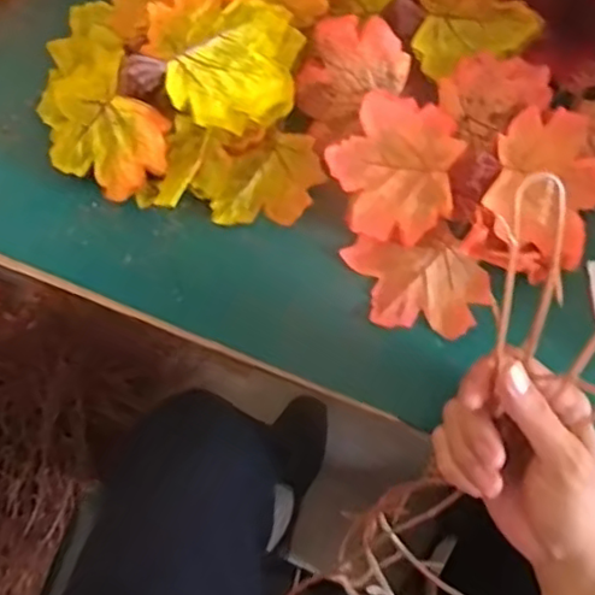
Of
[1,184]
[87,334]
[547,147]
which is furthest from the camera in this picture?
[87,334]

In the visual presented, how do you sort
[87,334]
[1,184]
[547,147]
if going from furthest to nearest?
[87,334] > [1,184] > [547,147]

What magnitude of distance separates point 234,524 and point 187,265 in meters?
0.734

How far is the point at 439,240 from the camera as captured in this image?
463mm

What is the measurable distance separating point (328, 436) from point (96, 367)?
35.1 cm

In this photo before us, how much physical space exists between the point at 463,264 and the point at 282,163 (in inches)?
5.47

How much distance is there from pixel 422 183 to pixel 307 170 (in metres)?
0.078

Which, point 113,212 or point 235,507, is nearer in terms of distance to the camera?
point 113,212

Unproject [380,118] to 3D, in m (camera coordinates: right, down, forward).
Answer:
(0.054, -0.118, 0.461)

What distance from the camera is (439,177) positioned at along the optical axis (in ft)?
1.491

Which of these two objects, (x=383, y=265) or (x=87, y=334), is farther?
(x=87, y=334)

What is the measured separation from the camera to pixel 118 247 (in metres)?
0.482

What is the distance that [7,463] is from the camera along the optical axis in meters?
1.005

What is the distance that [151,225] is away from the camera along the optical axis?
48.2cm

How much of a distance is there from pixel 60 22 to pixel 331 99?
0.723 ft

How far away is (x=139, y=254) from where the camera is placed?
0.483m

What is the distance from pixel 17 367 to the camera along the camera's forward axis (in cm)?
105.9

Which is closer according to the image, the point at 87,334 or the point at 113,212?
the point at 113,212

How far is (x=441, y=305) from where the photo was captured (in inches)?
18.02

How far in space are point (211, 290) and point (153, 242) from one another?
51 millimetres

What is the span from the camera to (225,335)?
50.1 centimetres

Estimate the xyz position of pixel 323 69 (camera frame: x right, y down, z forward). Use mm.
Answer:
(17, -153, 470)

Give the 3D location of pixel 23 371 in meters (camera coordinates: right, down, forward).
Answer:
(-0.391, 0.104, 1.054)
